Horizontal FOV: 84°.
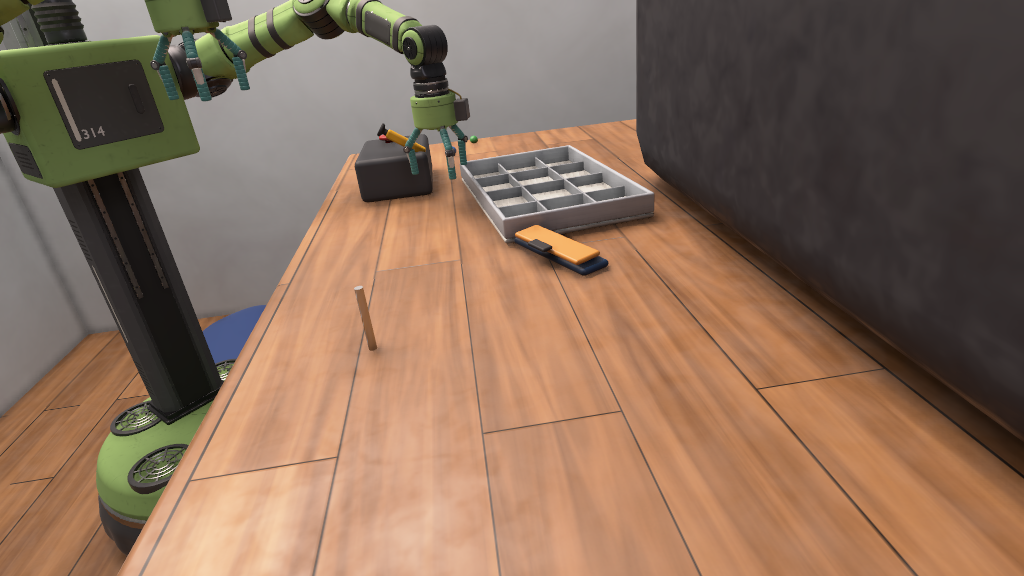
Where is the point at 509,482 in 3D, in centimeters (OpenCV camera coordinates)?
(-0.2, 15.8, 46.6)

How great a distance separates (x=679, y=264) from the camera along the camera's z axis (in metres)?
0.798

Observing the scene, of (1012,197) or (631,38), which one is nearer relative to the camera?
(1012,197)

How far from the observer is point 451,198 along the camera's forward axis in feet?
3.860

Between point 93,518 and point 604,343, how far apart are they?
5.147 feet

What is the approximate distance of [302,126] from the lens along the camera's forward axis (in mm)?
2208

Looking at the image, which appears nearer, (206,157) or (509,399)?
(509,399)

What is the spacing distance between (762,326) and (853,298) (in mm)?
110

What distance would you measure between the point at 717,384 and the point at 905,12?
337 mm

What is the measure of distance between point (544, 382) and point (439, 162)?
998 mm

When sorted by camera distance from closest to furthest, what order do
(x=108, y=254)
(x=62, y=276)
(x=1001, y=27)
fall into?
(x=1001, y=27), (x=108, y=254), (x=62, y=276)

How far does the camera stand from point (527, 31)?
2164 millimetres

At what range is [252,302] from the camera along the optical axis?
8.178 ft

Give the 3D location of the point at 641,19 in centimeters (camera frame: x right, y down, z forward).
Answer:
(21.7, -45.0, 96.1)

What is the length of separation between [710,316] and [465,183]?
0.712 m

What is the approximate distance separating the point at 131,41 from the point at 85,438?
1356 mm

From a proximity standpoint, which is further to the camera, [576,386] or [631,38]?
[631,38]

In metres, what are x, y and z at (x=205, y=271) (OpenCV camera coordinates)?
(-1.285, -0.069, 2.406)

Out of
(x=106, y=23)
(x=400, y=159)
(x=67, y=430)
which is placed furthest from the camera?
(x=106, y=23)

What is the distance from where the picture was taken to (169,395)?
4.674ft

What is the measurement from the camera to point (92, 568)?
135.5cm

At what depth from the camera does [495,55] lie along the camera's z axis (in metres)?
2.186

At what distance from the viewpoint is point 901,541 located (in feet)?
1.264
